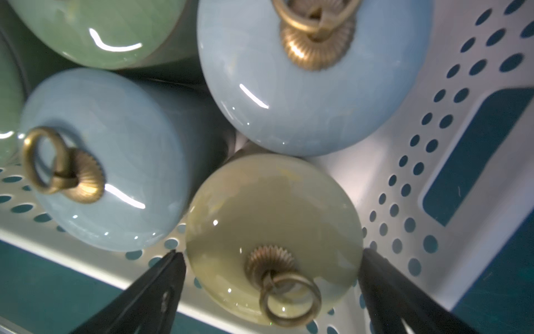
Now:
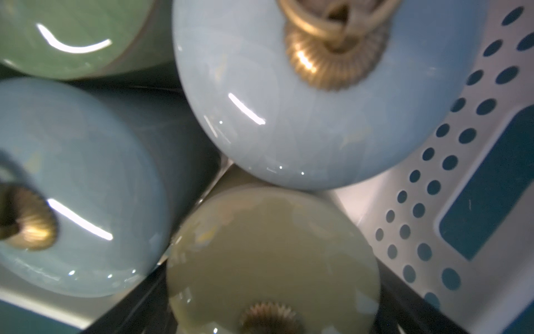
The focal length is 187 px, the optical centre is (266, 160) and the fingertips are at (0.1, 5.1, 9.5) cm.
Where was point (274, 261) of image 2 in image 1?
[276, 212]
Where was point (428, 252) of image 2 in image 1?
[412, 225]
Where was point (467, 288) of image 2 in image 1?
[442, 249]
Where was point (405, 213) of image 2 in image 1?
[394, 194]
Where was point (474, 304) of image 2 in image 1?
[448, 262]
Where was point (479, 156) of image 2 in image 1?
[455, 137]
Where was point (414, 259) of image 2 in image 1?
[401, 232]
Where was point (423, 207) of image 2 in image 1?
[409, 187]
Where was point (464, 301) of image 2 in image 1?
[440, 261]
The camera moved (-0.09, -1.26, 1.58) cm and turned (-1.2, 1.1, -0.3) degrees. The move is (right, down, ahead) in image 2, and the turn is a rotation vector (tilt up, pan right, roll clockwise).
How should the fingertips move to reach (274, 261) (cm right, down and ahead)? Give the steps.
Match in image 1: (276, 212)
Lens distortion: small
With the camera's turn undone = (276, 212) rotated by (1.2, -1.1, 0.3) degrees = (272, 208)
Parallax in y = 208 - 261 = -53 px
Pixels from centre = 208 - 160 = 48 px
Depth = (focal length * move down - pixels from centre * move ahead) / parallax = (187 * (-1.26) - 48 * 1.58) / (-53) = (-235.62 - 75.84) / (-53) = -311.46 / (-53) = 5.9 cm
Right of the camera: about 0.2 cm
Down from the camera: about 3.0 cm
From the fingertips = (right, down, depth) - fingertips = (0.2, 3.0, 5.9) - (0.1, 5.1, 9.5) = (0.1, -2.1, -3.6) cm
If I closed now, would that point be between the fingertips? no
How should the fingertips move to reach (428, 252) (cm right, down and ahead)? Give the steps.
Match in image 1: (412, 225)
Lens distortion: small
With the camera's turn undone = (412, 225) rotated by (1.2, -1.1, 0.3) degrees = (405, 220)
Parallax in y = 220 - 252 = -32 px
Pixels from centre = 220 - 160 = 60 px
Depth = (focal length * move down - pixels from centre * move ahead) / parallax = (187 * (-1.26) - 60 * 1.58) / (-32) = (-235.62 - 94.8) / (-32) = -330.42 / (-32) = 10.3 cm
Right of the camera: about 8.9 cm
Down from the camera: about 4.8 cm
From the fingertips = (right, down, depth) - fingertips = (8.9, 4.8, 10.3) - (0.1, 5.1, 9.5) = (8.8, -0.3, 0.8) cm
If I closed now, would that point be between the fingertips? no
